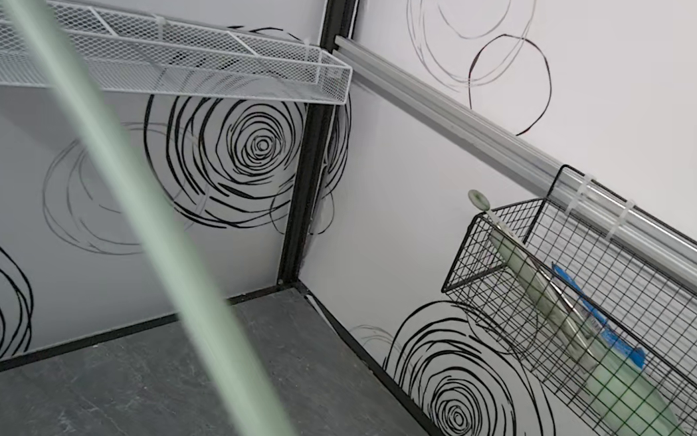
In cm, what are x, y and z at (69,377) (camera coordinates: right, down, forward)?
(-34.7, 19.4, 62.0)

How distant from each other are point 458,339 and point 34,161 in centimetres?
58.1

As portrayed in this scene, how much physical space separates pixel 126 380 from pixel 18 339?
0.552ft

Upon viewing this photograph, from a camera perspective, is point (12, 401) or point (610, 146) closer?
point (610, 146)

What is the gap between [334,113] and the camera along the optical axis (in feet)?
2.708

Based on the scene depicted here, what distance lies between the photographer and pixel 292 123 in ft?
2.608

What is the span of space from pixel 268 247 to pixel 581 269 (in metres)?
0.585

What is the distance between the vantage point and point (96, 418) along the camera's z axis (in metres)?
0.579

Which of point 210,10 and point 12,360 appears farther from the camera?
point 12,360

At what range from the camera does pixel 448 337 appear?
67.4 centimetres

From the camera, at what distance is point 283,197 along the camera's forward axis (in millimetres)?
854

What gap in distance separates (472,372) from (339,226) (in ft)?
1.167

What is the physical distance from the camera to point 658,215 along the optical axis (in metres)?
0.422

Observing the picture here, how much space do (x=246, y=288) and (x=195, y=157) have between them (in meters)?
0.277

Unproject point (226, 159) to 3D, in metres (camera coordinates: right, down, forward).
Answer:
(-0.180, -0.080, 0.750)

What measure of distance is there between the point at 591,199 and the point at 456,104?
217mm

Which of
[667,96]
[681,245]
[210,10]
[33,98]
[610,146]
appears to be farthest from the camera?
[210,10]

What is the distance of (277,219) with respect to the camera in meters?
0.870

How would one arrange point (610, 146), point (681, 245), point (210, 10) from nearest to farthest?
point (681, 245)
point (610, 146)
point (210, 10)

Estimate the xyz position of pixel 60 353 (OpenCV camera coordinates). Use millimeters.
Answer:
(-382, 176, 667)

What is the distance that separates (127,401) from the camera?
608 millimetres

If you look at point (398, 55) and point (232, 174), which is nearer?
point (398, 55)

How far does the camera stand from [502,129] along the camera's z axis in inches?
21.23
